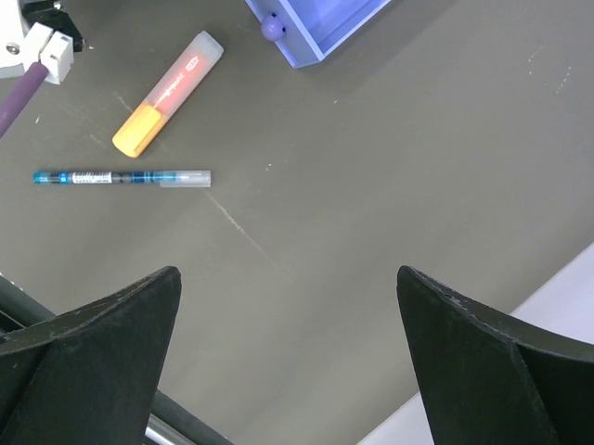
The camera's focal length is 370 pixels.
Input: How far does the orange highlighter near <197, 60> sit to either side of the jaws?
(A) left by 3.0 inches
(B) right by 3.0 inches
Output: A
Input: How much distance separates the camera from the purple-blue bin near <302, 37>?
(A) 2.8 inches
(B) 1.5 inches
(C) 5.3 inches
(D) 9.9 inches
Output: D
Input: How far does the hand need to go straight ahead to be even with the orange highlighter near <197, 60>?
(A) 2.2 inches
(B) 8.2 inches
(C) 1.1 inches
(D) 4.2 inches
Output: B
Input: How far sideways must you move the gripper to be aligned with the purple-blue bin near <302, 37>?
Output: Right by 0.3 inches
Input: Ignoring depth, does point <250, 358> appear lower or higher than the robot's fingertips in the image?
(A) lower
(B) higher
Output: A
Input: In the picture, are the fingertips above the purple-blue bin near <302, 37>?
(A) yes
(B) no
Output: B
